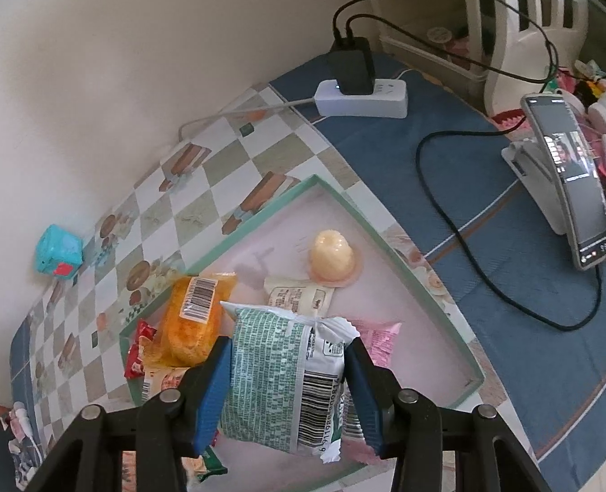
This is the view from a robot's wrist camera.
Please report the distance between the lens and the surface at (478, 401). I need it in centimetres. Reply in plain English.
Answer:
In camera coordinates, the surface at (478, 401) has a depth of 16.0 cm.
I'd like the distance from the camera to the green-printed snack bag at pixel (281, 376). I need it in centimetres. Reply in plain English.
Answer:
Measured from the camera, the green-printed snack bag at pixel (281, 376) is 10.4 cm away.
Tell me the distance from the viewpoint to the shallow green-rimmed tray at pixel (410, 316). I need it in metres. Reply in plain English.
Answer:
From the lens, the shallow green-rimmed tray at pixel (410, 316) is about 0.207 m away.
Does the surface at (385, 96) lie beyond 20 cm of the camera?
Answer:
Yes
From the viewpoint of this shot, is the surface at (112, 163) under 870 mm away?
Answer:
Yes
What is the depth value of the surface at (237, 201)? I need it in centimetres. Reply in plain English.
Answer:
From the lens, the surface at (237, 201) is about 32.3 cm away.
